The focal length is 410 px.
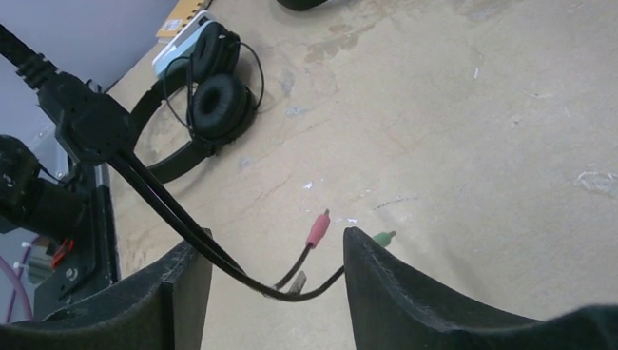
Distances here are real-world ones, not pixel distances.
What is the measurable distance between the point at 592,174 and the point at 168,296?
248mm

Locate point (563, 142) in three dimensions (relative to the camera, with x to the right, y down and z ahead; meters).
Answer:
(0.153, -0.020, 0.260)

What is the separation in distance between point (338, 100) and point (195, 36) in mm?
236

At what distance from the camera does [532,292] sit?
23.0 centimetres

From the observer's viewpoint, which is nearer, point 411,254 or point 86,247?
point 411,254

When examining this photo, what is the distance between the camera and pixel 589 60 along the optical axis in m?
0.275

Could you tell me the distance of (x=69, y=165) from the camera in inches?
21.78

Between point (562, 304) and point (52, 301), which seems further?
point (52, 301)

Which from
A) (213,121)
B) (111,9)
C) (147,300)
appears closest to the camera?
(147,300)

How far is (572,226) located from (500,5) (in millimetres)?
185

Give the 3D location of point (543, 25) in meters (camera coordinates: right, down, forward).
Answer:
(0.164, -0.105, 0.304)

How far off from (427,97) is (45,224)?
430mm

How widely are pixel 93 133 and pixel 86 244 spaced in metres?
0.381

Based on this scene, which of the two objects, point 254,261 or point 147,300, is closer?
point 147,300

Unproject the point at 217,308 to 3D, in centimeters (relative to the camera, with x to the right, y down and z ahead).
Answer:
(-7.7, 11.1, 33.5)

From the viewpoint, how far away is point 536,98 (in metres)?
0.281

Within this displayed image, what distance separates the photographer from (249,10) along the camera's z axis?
0.522 meters

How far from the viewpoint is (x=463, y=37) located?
1.097ft

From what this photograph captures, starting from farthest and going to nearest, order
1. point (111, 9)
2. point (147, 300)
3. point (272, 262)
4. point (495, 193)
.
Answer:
point (111, 9), point (272, 262), point (495, 193), point (147, 300)

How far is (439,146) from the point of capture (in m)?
0.301

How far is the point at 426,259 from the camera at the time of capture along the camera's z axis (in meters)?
0.268

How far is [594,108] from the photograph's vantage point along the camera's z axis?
26.0 cm

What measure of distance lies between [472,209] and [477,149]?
44 mm
